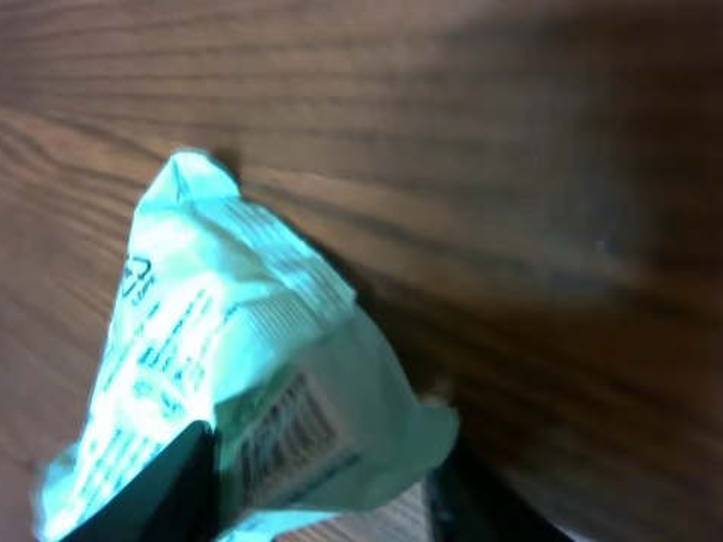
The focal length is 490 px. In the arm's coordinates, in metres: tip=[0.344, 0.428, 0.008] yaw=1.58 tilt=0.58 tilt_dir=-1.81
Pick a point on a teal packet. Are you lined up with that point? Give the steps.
Teal packet: pixel (246, 348)
Going straight down, the gripper lands at: (333, 448)
Offset right in the image: about -0.011 m
Offset up in the image: about 0.023 m
Image right, in the arm's axes = (cos(yaw), sin(yaw)) = (cos(1.58), sin(1.58)) = (-0.009, 1.000)
Image up, in the arm's axes = (-sin(yaw), cos(yaw)) = (-1.000, -0.009)
Move = offset right * image right + offset up * image up = -0.011 * (-0.009, 1.000) + 0.023 * (-1.000, -0.009) = (-0.023, -0.011) m
New position = tip + move = (0.344, 0.428) + (-0.023, -0.011) = (0.321, 0.417) m
Length of the move = sqrt((-0.023)^2 + (-0.011)^2) = 0.025 m
Lined up (within 0.02 m)? 0.025 >= 0.02, so no
